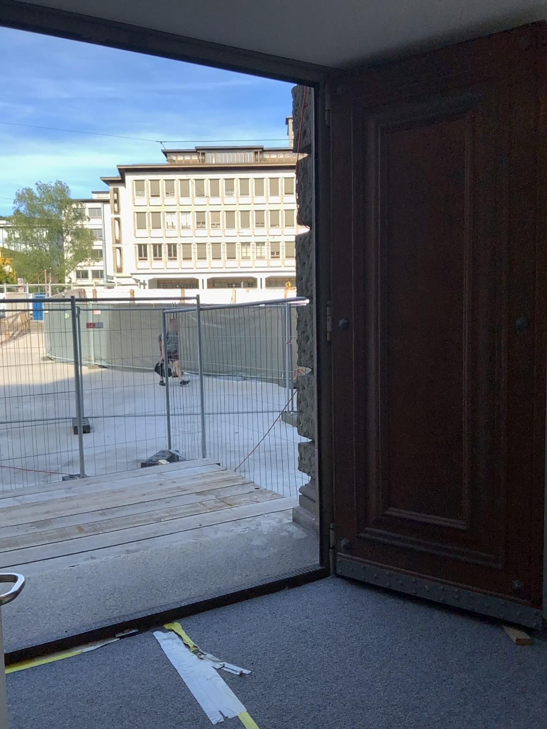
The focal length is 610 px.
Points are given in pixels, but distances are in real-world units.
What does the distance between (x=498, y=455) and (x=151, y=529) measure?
2.58 m

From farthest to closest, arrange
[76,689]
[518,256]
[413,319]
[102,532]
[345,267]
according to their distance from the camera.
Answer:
[102,532] > [345,267] > [413,319] > [518,256] > [76,689]

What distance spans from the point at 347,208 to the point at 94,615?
8.31ft

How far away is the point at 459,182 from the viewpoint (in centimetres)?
299

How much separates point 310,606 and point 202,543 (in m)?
1.06

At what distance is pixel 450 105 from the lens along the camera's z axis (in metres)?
2.99

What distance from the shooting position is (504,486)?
2963 mm

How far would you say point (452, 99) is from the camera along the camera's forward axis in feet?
9.77

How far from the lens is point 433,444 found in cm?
317

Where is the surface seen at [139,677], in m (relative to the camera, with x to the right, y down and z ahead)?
(-0.58, 1.40, 2.65)

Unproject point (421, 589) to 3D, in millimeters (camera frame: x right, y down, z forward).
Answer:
(796, 1242, 3242)

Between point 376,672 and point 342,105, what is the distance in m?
2.87

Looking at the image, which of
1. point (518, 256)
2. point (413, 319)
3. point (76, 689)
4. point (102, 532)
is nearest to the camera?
point (76, 689)

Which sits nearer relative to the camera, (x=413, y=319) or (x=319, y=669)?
(x=319, y=669)

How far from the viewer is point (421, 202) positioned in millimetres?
3115

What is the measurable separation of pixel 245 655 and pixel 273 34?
2.88 metres

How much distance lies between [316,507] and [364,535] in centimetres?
35

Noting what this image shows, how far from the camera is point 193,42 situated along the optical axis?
2.96 metres

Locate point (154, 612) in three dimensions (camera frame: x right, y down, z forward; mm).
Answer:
(-617, 1332, 3166)

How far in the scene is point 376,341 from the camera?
332cm

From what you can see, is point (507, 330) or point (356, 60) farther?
point (356, 60)

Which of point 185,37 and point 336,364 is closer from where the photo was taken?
point 185,37

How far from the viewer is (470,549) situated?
3.09m
